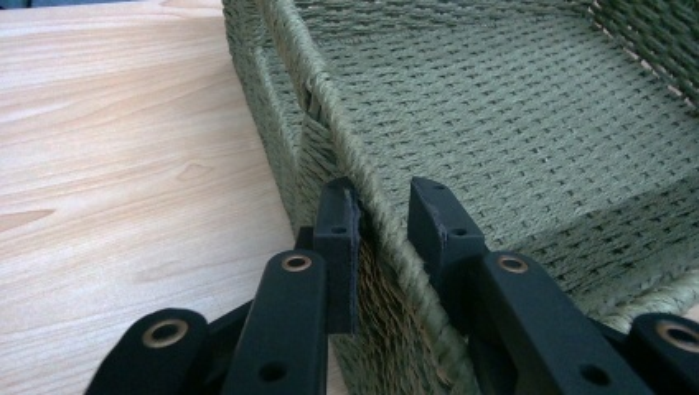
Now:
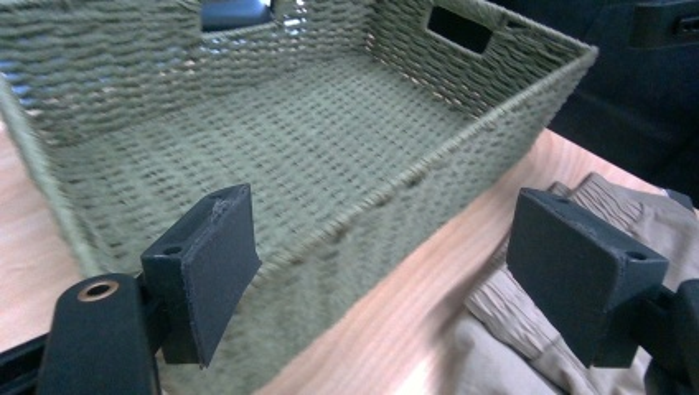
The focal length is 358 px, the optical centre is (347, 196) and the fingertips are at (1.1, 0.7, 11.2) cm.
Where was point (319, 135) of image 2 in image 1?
[519, 105]
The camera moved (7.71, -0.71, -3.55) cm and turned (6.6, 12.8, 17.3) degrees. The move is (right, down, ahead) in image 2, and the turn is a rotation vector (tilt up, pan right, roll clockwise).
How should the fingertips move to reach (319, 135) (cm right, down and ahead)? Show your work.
Match in image 1: (519, 105)
Lens distortion: small
Without the rotation = (519, 105) rotated by (-6.6, -12.8, -17.3) degrees = (402, 121)
Parallax in x = 402 - 319 = 83 px
Pixels from centre = 402 - 347 = 55 px
Depth = (focal length * move right - pixels from centre * move ahead) / parallax = (358 * 7.71 - 55 * (-3.55)) / 83 = (2760.18 - (-195.25)) / 83 = 2955.43 / 83 = 35.6 cm
Right of the camera = (x - centre x) * depth / focal length = (319 - 347) * 35.6 / 358 = -2.8 cm
Down from the camera = (y - centre y) * depth / focal length = (135 - 196) * 35.6 / 358 = -6.1 cm
From the fingertips = (right, down, depth) - fingertips = (-2.8, -6.1, 35.6) - (1.1, 0.7, 11.2) = (-3.9, -6.8, 24.4) cm
Between the fingers? no
